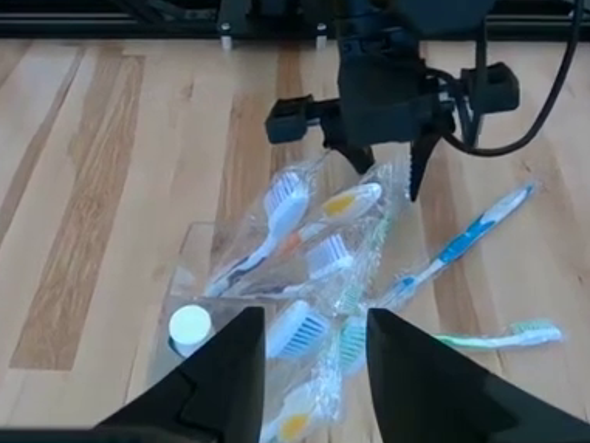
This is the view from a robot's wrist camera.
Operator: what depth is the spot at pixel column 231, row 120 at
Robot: Roughly 49.4 centimetres from the viewpoint.
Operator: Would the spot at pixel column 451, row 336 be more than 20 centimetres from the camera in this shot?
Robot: Yes.
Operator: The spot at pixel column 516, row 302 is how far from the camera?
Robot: Its depth is about 38.0 centimetres.
